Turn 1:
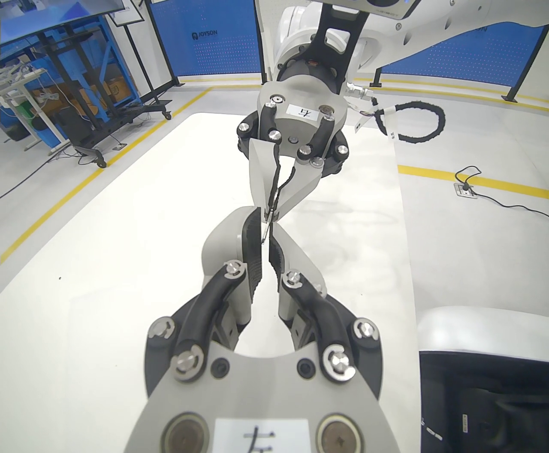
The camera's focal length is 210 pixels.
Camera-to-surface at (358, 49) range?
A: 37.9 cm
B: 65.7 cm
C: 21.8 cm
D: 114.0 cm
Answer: C
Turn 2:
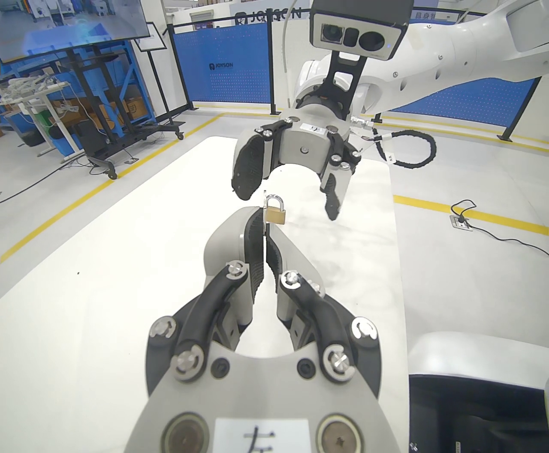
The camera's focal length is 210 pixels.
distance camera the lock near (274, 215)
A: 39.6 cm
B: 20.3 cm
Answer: A
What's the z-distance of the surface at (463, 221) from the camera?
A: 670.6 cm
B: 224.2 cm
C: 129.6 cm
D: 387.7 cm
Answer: C
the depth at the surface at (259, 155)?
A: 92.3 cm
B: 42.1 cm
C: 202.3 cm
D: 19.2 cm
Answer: D
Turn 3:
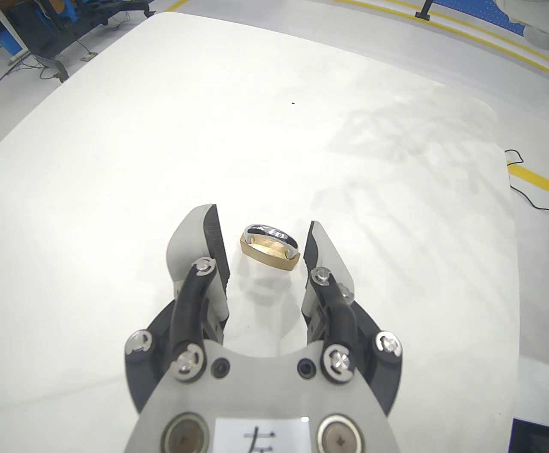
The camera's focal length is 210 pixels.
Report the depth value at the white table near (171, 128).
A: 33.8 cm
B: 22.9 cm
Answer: B
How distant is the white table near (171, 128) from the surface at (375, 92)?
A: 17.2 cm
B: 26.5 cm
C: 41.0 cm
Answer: B
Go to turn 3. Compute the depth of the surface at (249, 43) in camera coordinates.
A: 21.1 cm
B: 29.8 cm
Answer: B
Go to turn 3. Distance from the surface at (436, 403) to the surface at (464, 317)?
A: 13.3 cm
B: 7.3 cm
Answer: B
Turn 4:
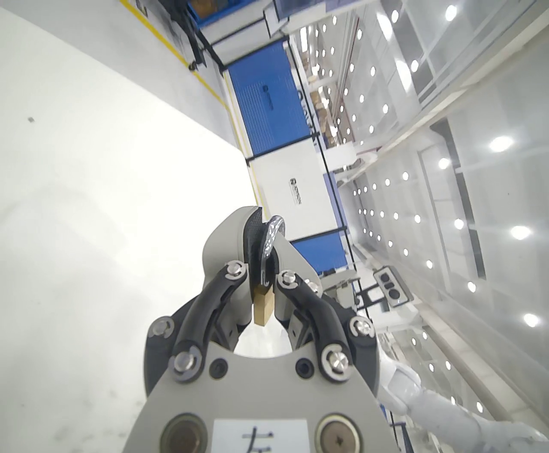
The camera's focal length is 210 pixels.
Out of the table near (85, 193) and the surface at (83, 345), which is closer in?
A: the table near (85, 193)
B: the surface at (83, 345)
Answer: B
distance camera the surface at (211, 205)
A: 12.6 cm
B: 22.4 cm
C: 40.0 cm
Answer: C
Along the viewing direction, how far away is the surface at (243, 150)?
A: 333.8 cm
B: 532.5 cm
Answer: A
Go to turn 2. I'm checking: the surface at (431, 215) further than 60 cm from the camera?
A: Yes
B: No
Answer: A
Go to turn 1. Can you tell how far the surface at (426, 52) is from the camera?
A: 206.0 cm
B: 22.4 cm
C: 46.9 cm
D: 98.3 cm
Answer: A
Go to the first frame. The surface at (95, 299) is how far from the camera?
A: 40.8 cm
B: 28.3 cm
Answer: B
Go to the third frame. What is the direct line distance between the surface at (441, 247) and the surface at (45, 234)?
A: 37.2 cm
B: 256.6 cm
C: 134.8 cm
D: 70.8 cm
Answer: A
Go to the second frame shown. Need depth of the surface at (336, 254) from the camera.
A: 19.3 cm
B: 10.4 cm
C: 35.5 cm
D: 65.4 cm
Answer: C
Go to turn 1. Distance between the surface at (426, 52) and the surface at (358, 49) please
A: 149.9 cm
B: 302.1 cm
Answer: B
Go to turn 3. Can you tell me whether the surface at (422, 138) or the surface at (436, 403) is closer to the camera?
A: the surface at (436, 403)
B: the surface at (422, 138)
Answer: A
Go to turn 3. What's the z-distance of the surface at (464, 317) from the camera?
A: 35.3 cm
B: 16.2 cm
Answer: B
